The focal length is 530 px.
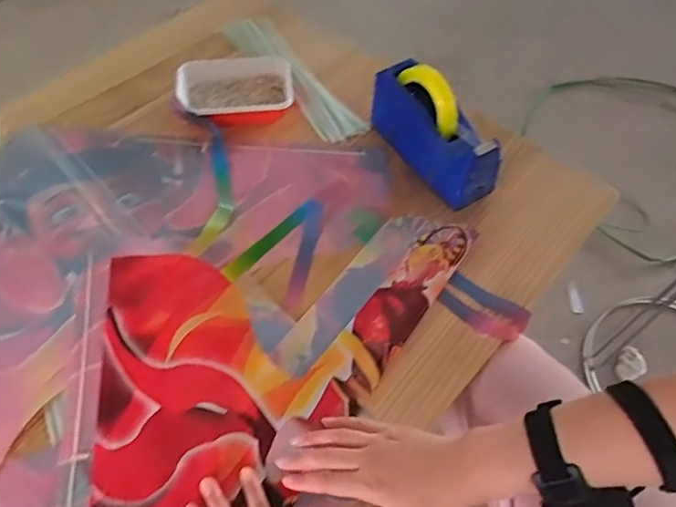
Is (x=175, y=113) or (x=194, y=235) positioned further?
(x=175, y=113)

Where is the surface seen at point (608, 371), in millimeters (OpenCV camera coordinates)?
(542, 236, 1053)

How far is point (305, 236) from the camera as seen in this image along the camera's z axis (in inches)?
26.59

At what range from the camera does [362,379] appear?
22.72 inches

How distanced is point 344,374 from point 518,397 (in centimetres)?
19.6

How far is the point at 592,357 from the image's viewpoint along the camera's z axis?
1057 mm

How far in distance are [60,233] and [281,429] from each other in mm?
372

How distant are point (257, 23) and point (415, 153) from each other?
1.357 ft

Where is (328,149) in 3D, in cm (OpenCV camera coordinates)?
(-1.3, -15.3, 78.1)

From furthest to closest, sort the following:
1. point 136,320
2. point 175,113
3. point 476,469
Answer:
1. point 175,113
2. point 136,320
3. point 476,469

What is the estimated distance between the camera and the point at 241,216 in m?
0.689

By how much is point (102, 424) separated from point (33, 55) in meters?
1.996

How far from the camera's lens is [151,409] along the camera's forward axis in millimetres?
553

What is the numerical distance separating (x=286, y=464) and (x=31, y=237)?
0.431m

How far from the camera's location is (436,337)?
620mm

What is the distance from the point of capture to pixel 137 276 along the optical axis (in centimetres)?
62.8

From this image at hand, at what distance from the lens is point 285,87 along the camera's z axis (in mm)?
834

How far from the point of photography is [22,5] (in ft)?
6.444

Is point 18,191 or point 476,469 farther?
point 18,191

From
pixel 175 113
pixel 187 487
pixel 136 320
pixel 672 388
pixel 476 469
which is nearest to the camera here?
pixel 672 388

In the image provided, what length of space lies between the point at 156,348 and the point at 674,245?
1.120 m

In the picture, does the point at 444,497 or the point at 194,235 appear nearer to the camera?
the point at 444,497

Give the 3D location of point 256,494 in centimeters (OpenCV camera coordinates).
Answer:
(-7.7, 22.9, 50.7)
